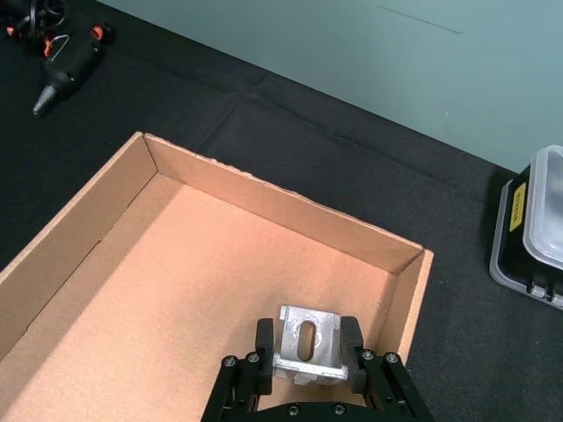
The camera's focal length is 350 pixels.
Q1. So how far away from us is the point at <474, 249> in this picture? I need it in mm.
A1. 243

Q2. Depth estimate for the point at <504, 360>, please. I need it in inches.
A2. 8.1

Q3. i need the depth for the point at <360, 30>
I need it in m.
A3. 0.533

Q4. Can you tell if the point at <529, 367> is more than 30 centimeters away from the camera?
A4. No.

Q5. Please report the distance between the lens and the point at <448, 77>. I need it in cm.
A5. 51.9

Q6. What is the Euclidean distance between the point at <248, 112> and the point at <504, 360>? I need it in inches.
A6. 10.1

